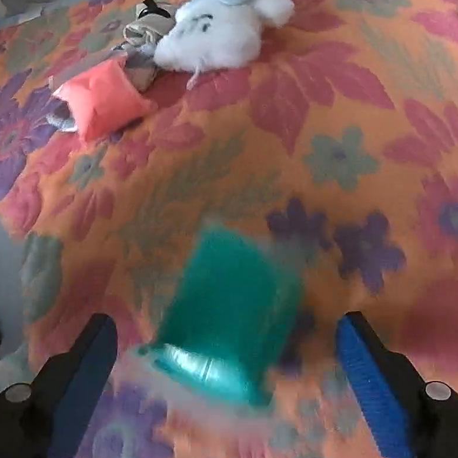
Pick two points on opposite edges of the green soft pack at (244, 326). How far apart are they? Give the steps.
Physical span ≈ 3.9 cm
Endpoints: (175, 291), (284, 347)
Apparent span = √((284 − 175)² + (347 − 291)²) = 123 px
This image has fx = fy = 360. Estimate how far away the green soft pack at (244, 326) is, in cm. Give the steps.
Depth = focal length × physical span / apparent span = 360 × 3.9 / 123 = 11.4 cm
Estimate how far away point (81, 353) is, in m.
0.091
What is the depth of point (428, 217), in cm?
12.8
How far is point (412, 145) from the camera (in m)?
0.145
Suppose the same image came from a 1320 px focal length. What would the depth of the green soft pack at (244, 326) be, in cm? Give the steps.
Depth = focal length × physical span / apparent span = 1320 × 3.9 / 123 = 41.9 cm
